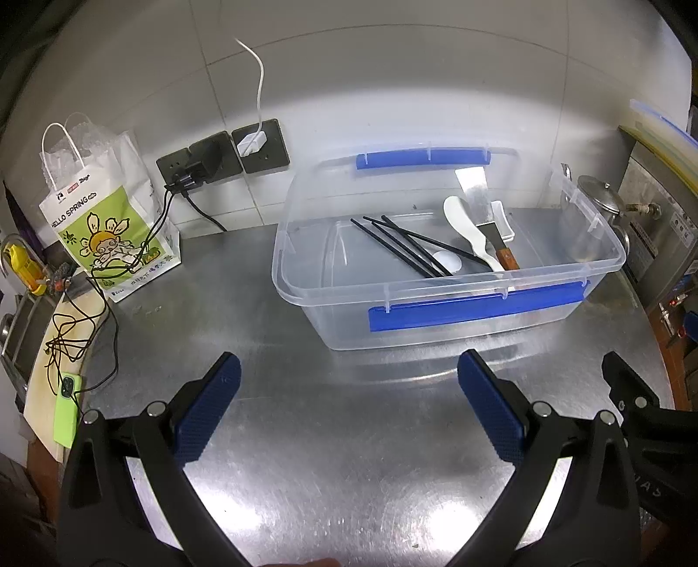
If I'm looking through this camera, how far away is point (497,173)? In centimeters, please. 38.7 cm
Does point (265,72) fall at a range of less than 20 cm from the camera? no
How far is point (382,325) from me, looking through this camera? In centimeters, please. 22.6 cm
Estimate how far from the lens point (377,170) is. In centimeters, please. 40.4 cm
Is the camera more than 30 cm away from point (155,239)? yes
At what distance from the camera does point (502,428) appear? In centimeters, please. 7.1 cm
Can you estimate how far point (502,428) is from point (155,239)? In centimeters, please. 55.4 cm
